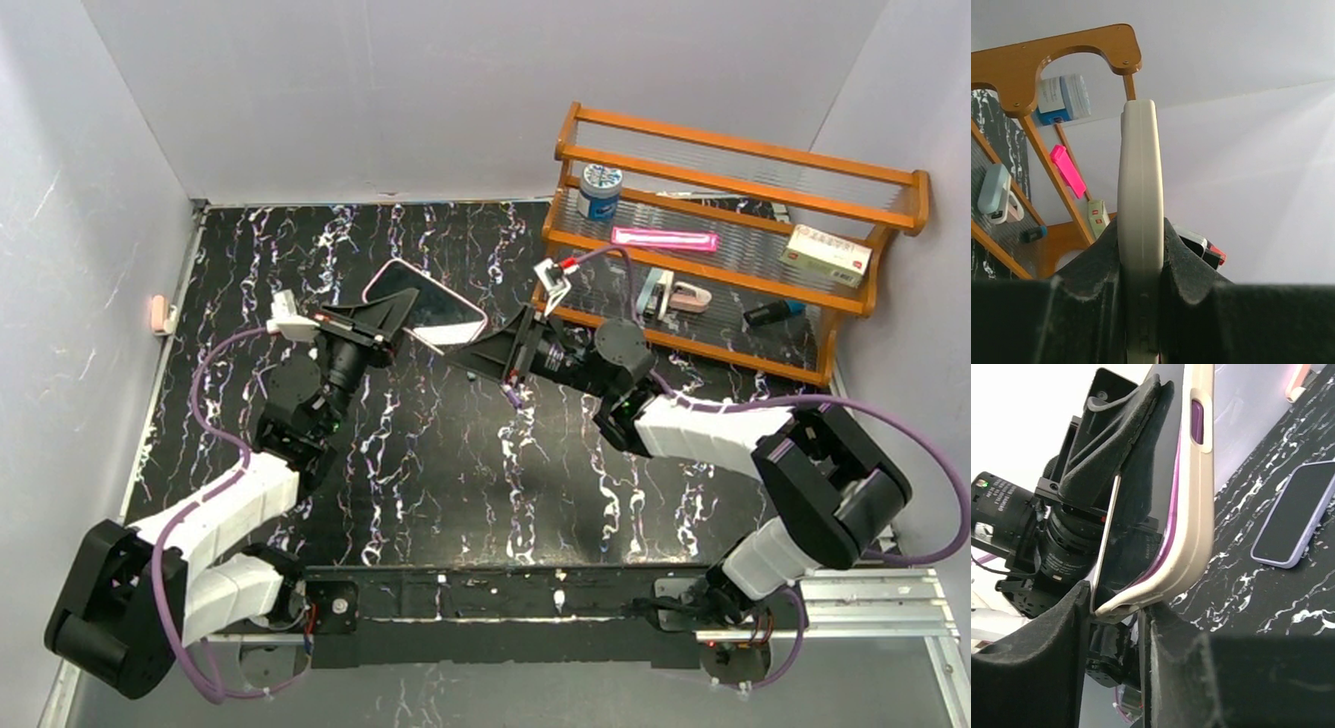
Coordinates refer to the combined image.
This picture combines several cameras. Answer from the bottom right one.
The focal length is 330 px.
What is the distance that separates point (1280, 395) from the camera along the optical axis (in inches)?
24.61

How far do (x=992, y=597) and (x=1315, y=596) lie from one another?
0.35 m

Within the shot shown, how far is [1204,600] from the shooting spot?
0.52 metres

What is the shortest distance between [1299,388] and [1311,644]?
683 mm

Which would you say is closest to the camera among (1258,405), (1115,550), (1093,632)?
(1115,550)

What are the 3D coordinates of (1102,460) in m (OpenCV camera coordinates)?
(-0.026, -0.043, 0.166)

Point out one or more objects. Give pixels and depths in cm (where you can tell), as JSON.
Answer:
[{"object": "dark screen", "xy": [1151, 508]}, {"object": "lilac-rimmed phone-like slab", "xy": [1298, 512], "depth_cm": 43.3}]

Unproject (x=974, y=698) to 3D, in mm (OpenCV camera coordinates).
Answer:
(-24, 20, 41)

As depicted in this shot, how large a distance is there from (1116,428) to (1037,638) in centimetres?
12.8

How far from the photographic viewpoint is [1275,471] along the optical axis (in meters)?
0.54

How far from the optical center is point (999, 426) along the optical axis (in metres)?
0.59

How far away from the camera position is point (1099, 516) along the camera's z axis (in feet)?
0.66

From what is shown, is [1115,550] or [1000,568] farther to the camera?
[1000,568]

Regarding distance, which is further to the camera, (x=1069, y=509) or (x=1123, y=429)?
(x=1069, y=509)

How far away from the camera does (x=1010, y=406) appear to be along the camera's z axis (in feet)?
1.88

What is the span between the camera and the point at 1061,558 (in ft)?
0.88

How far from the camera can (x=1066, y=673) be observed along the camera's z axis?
86mm
